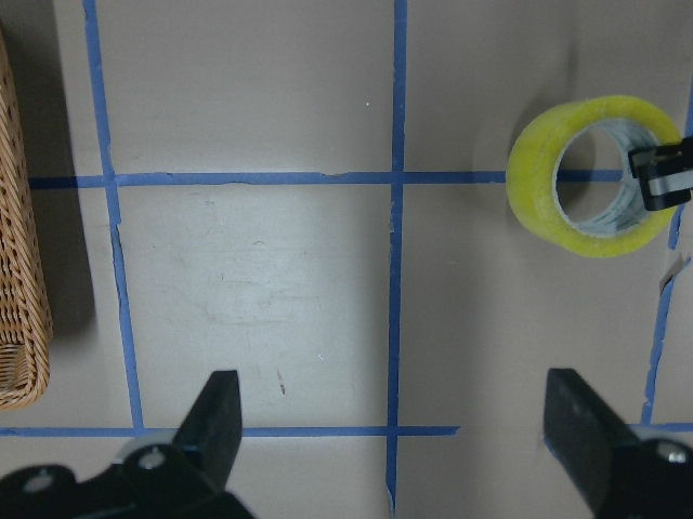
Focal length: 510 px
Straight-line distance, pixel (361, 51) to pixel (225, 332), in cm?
Roughly 26.7 cm in a straight line.
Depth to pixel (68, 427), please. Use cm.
Pixel (68, 427) sits about 48.2 cm away.
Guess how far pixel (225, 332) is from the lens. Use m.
Maybe 0.458 m.
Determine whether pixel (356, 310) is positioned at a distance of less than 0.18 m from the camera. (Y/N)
N
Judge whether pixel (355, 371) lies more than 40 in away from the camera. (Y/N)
N
